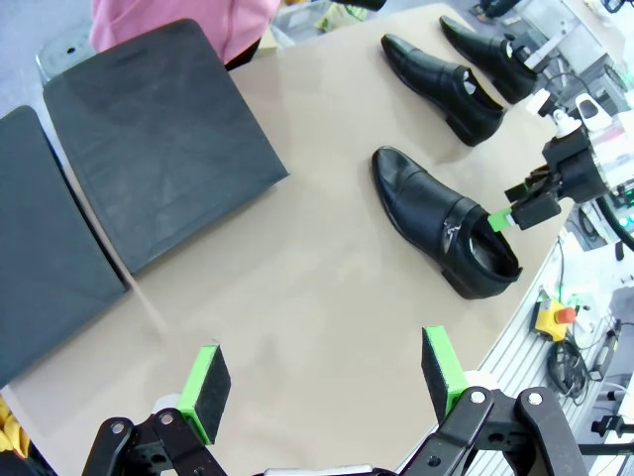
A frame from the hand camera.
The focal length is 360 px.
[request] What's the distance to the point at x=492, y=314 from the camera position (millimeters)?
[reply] 531 millimeters
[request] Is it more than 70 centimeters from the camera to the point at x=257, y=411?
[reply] No
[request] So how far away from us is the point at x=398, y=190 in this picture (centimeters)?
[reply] 50.1 centimeters
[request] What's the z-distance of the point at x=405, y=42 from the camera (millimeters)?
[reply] 604 millimeters
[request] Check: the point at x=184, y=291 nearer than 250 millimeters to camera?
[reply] No
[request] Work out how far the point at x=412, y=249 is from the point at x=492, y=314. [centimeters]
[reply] 18.1 centimeters
